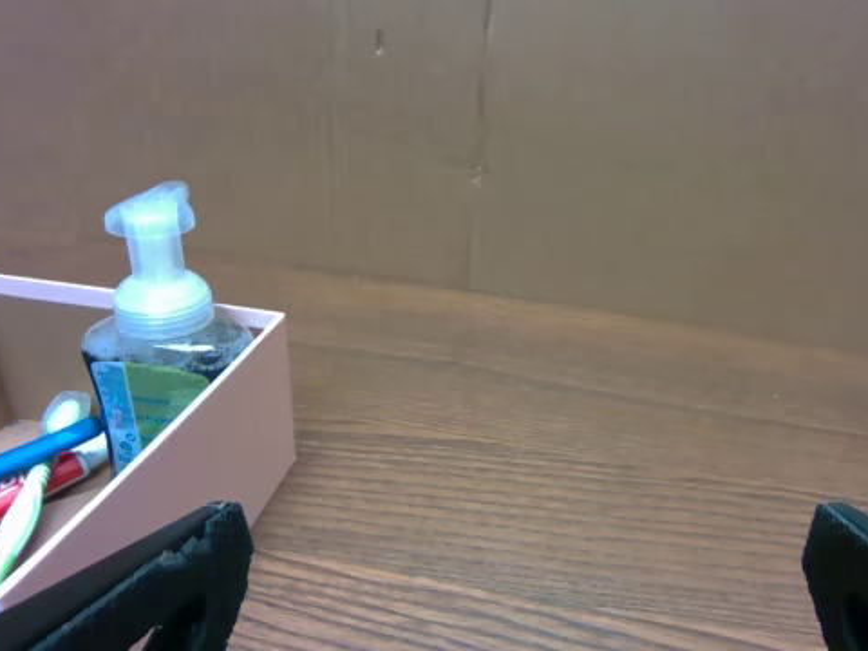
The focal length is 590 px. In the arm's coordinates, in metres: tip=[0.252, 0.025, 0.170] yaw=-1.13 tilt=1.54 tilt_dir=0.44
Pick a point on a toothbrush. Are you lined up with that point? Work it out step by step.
Toothbrush: at (67, 409)
Going straight down, the gripper lands: below the picture
Offset right in the picture ≈ -0.245 m
Offset up in the picture ≈ 0.205 m
Picture right, in the arm's axes = (cos(yaw), sin(yaw)) = (cos(-1.13), sin(-1.13)) = (0.427, -0.904)
Picture up, in the arm's axes = (-sin(yaw), cos(yaw)) = (0.904, 0.427)
Move = offset right * picture right + offset up * picture up = -0.245 * (0.427, -0.904) + 0.205 * (0.904, 0.427) = (0.081, 0.309) m
Goal = tip + move = (0.252, 0.025) + (0.081, 0.309) = (0.333, 0.334) m
Distance to move = sqrt(0.081^2 + 0.309^2) = 0.319 m
Lined up (within 0.02 m)? 0.319 >= 0.02, so no
